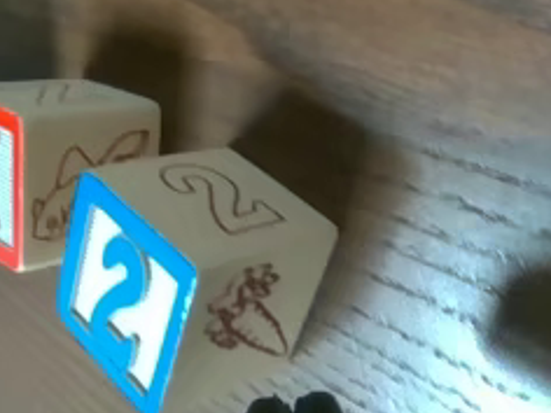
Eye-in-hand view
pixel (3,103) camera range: 13.4 cm
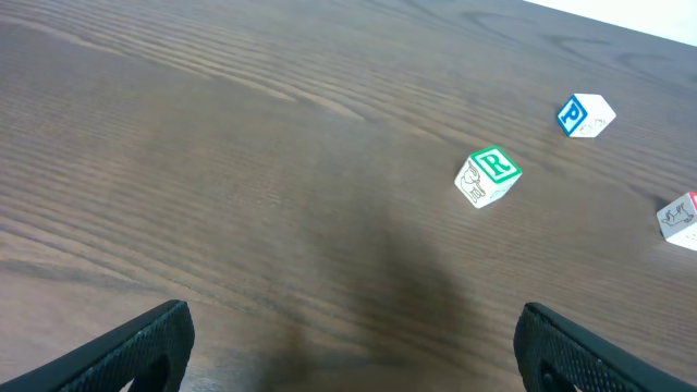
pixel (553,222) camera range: 26.9 cm
